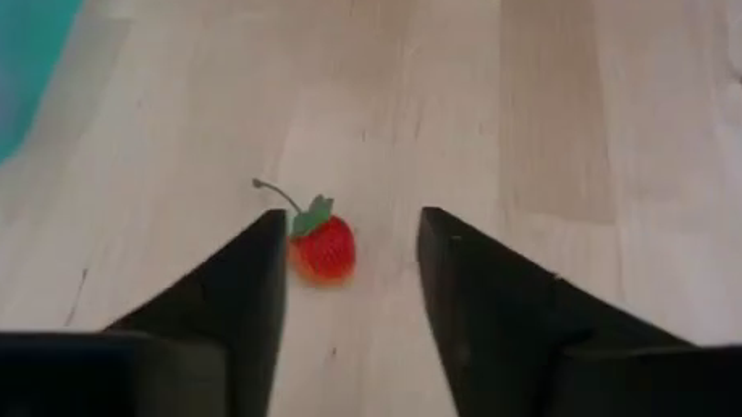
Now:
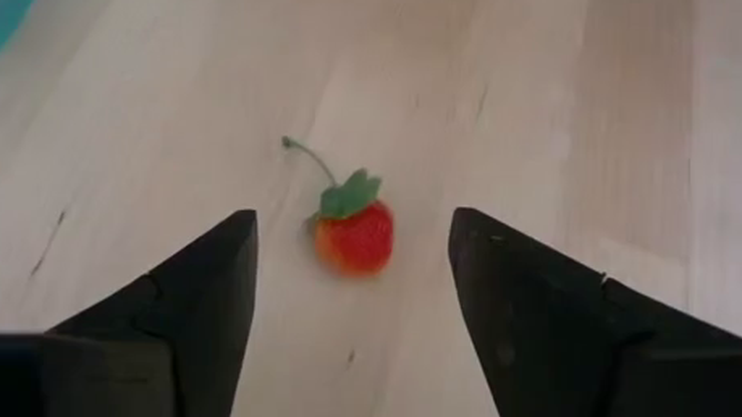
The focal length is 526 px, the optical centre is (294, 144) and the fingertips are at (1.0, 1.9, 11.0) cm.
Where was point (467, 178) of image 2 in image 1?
[412, 187]
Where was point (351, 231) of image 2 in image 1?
[315, 246]
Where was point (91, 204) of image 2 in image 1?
[106, 259]
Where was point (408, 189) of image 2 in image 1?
[364, 204]
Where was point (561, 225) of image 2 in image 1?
[499, 213]
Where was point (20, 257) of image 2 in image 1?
[56, 310]
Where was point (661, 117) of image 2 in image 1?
[577, 109]
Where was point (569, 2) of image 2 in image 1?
[485, 25]
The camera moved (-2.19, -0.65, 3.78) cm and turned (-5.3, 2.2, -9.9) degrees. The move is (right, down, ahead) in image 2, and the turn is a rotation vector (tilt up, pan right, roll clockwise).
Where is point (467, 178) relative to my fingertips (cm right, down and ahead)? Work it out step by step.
In image 1: (412, 187)
Lens distortion: small
Without the rotation = (412, 187) rotated by (5.3, -2.2, 9.9) degrees = (386, 156)
Shift in x = 386 - 467 = -81 px
Pixels from centre = 386 - 294 = 92 px
Depth = (focal length * move right - pixels from centre * move ahead) / shift = (526 * (-2.19) - 92 * 3.78) / (-81) = (-1151.94 - 347.76) / (-81) = -1499.7 / (-81) = 18.5 cm
Right of the camera = (x - centre x) * depth / focal length = (467 - 294) * 18.5 / 526 = 6.1 cm
Down from the camera = (y - centre y) * depth / focal length = (178 - 144) * 18.5 / 526 = 1.2 cm
Offset = (right, down, depth) - fingertips = (6.1, 1.2, 18.5) - (1.0, 1.9, 11.0) = (5.1, -0.7, 7.5) cm
Between the fingers? no
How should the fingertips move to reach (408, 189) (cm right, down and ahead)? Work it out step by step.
In image 1: (364, 204)
Lens distortion: small
Without the rotation = (364, 204) rotated by (5.3, -2.2, 9.9) degrees = (336, 164)
Shift in x = 336 - 408 = -72 px
Pixels from centre = 336 - 294 = 42 px
Depth = (focal length * move right - pixels from centre * move ahead) / shift = (526 * (-2.19) - 42 * 3.78) / (-72) = (-1151.94 - 158.76) / (-72) = -1310.7 / (-72) = 18.2 cm
Right of the camera = (x - centre x) * depth / focal length = (408 - 294) * 18.2 / 526 = 3.9 cm
Down from the camera = (y - centre y) * depth / focal length = (189 - 144) * 18.2 / 526 = 1.6 cm
Offset = (right, down, depth) - fingertips = (3.9, 1.6, 18.2) - (1.0, 1.9, 11.0) = (2.9, -0.3, 7.2) cm
Between the fingers? no
